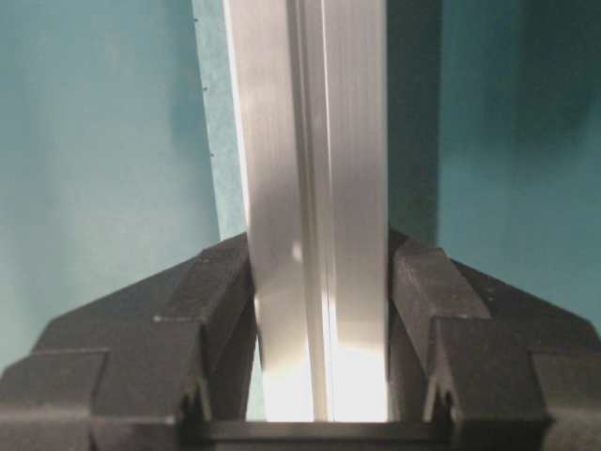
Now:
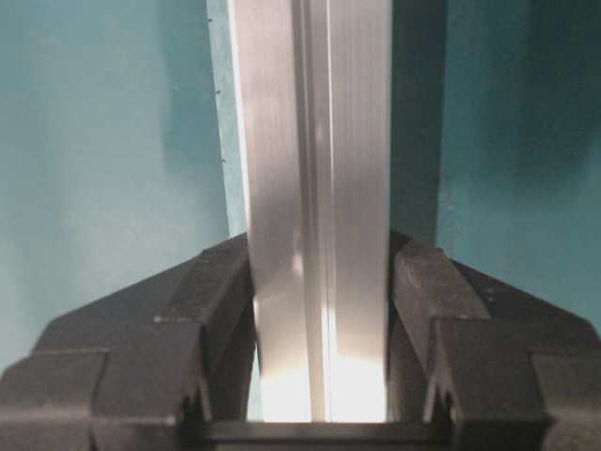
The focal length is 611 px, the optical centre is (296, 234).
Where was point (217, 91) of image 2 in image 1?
[204, 88]
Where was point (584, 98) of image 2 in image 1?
[560, 94]
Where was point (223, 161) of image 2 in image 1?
[212, 154]
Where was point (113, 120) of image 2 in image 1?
[103, 117]
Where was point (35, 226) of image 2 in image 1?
[29, 220]
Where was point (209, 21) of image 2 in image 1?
[195, 20]
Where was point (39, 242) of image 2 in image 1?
[33, 235]
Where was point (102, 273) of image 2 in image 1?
[95, 265]
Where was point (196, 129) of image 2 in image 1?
[185, 125]
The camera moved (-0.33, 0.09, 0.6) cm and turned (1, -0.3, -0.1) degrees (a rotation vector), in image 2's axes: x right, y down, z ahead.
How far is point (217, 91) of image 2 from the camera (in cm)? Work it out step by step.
Match in image 1: (204, 88)
Lens distortion: small
Without the rotation = (204, 88) rotated by (-1, 0.3, 0.1) degrees = (208, 99)
Disparity in x = 208 - 217 = -9 px, too small to triangulate
Depth by eye ≈ 16.8 cm
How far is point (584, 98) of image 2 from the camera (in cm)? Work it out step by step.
Match in image 1: (560, 94)
Lens distortion: small
Without the rotation = (560, 94) rotated by (-1, 0.3, 0.1) degrees = (563, 105)
Disparity in x = 563 - 584 = -21 px
Pixels from centre = 563 - 296 = 267 px
Depth = (focal length · move right - pixels from centre · move ahead) / disparity = (611 · (-0.33) - 267 · 0.6) / (-21) = (-201.63 - 160.2) / (-21) = -361.83 / (-21) = 17.2 cm
